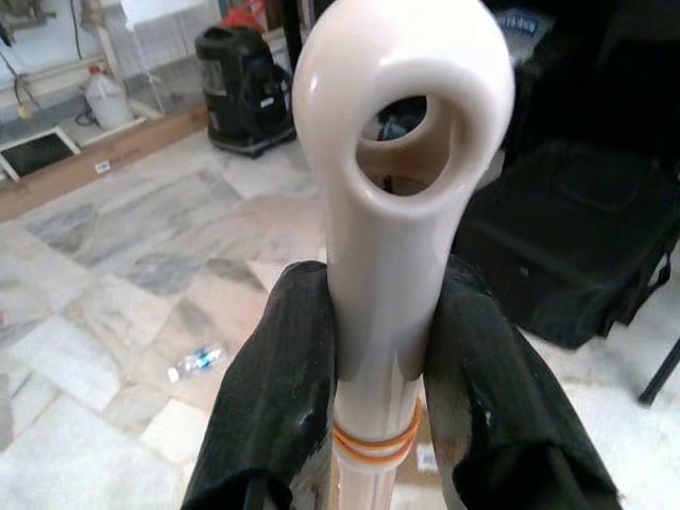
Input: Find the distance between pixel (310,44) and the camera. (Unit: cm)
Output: 6.4 cm
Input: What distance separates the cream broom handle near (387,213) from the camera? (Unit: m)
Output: 0.062 m
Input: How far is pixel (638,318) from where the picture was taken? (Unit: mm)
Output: 1065 mm
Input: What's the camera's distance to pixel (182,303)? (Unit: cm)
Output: 115.3 cm
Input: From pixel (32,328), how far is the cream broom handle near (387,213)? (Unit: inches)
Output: 53.1 in
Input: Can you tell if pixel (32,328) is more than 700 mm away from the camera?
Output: yes
